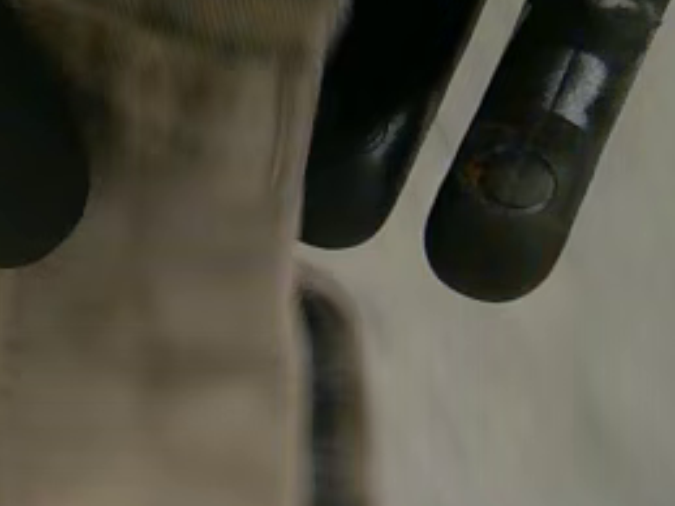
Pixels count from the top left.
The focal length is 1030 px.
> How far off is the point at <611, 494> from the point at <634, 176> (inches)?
Approx. 6.9 in.
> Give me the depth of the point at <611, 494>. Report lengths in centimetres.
Approx. 58.9 cm.
